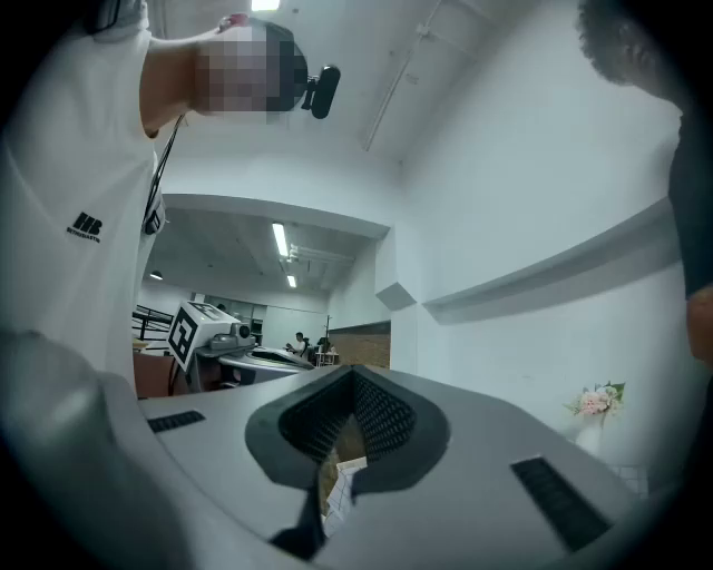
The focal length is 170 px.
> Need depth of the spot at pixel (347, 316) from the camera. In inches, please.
about 135.7in
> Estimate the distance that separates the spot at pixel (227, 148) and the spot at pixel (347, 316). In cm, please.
about 332.7cm
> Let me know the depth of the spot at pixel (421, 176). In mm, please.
about 1391mm
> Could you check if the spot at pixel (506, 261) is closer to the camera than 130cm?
yes
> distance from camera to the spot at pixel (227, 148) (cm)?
about 125.9cm
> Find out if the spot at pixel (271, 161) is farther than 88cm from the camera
yes
